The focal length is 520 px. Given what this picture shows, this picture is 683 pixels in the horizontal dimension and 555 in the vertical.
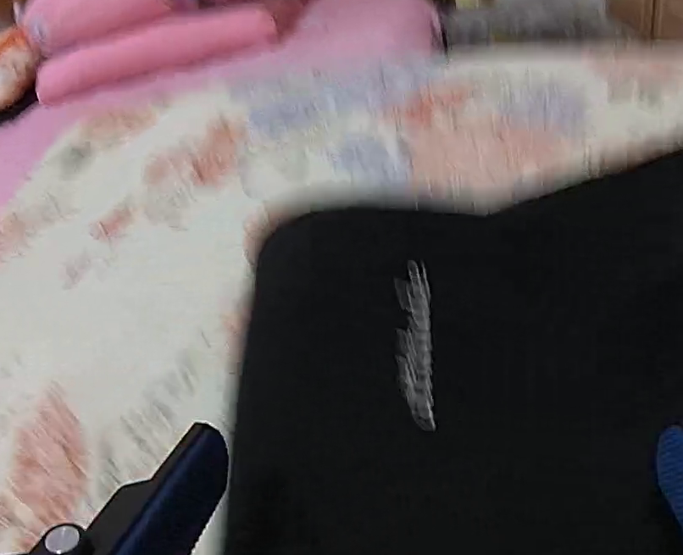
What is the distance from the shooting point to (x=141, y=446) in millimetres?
223

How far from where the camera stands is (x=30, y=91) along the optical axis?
1219 mm

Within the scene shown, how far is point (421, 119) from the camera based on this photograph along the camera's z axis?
40.3cm

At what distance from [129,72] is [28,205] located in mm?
769

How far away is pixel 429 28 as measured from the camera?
3.728ft

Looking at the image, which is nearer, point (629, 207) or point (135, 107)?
point (629, 207)

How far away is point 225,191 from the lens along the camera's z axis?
38.1 centimetres

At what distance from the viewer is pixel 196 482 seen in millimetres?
95

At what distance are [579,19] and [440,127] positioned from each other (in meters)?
1.183

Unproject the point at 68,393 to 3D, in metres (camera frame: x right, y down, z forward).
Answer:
(-0.155, 0.062, 0.259)

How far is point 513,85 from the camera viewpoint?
16.81 inches

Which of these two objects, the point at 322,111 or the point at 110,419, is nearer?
the point at 110,419

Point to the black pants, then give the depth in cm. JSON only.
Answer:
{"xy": [531, 446], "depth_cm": 14.2}

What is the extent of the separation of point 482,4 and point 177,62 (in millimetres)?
949

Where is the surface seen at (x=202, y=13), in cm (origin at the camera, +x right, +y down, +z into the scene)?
(-33.5, -57.8, 103.9)

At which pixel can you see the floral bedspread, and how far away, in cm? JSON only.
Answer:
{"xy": [108, 335], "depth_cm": 28.9}

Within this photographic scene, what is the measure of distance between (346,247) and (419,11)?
1.153 metres

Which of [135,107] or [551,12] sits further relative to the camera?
[551,12]

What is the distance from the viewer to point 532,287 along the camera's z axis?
0.625 ft
